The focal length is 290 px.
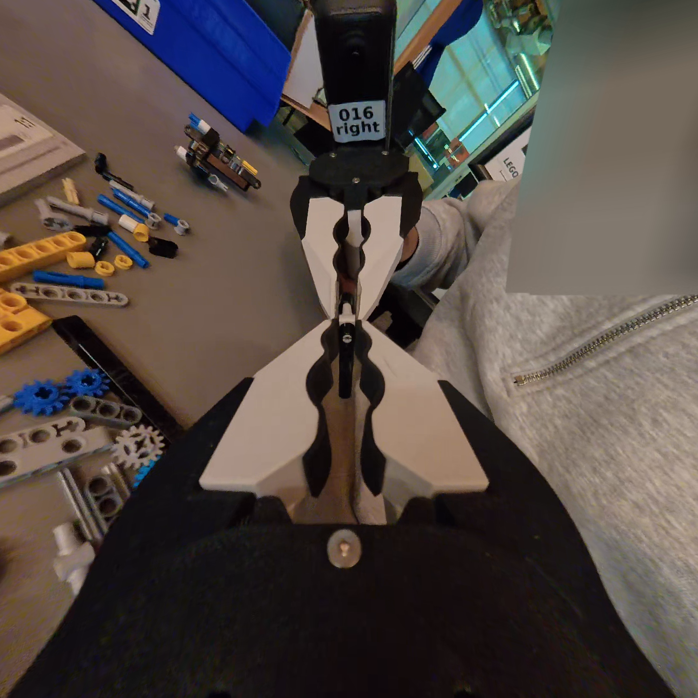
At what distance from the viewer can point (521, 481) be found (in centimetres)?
6.5

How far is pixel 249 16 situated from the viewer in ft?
0.964

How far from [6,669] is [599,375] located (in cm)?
25.9

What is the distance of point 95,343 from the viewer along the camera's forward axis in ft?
0.415

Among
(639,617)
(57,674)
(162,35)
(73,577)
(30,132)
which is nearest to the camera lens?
(57,674)

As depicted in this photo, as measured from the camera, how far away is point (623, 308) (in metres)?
0.165

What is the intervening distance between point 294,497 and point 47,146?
0.235 metres

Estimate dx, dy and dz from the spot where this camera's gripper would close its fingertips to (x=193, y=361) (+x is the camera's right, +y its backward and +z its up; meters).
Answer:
(-0.086, -0.010, -0.022)

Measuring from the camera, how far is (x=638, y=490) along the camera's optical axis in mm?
133

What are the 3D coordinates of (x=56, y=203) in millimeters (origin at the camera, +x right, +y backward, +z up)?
(-151, -151, 75)

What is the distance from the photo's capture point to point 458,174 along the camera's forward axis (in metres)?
3.695

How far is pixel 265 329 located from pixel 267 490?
6.50 inches

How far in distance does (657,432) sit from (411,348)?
244 mm

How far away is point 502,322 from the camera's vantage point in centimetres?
22.3

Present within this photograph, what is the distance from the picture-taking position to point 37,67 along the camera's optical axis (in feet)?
0.639

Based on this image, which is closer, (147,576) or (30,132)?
(147,576)

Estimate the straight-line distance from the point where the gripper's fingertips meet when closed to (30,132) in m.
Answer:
0.204

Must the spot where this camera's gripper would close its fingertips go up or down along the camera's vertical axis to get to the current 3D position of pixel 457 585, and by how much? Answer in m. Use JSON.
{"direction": "down", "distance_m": 0.052}

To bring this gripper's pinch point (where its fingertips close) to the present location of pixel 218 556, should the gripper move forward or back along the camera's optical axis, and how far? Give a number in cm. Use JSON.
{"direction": "back", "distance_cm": 10.4}

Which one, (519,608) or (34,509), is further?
(34,509)

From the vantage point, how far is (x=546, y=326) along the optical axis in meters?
0.196

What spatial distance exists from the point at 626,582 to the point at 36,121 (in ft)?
1.303

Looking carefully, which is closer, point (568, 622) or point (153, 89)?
point (568, 622)

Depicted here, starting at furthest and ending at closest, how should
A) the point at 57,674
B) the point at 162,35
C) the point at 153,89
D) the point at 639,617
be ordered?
the point at 162,35 > the point at 153,89 > the point at 639,617 > the point at 57,674

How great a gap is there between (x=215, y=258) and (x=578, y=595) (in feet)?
0.799

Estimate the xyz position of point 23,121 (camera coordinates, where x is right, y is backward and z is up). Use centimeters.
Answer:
(-18.0, -16.2, 12.5)

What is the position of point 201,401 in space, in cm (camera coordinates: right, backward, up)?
(-7.7, -15.4, -2.8)
